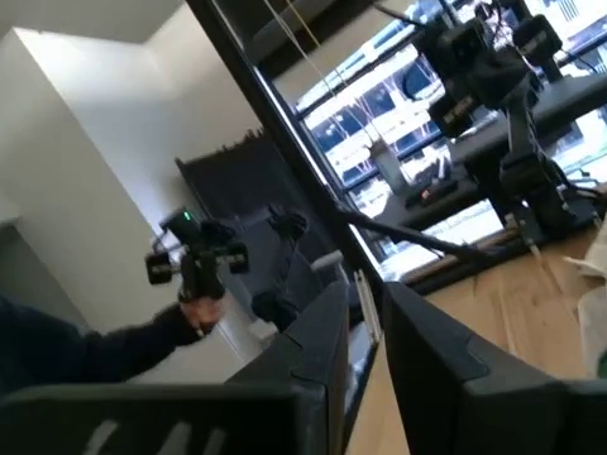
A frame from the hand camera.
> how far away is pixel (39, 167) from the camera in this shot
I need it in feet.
11.1
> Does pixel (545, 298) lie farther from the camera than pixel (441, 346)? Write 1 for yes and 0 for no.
1
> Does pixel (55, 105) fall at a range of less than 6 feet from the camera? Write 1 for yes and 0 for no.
0
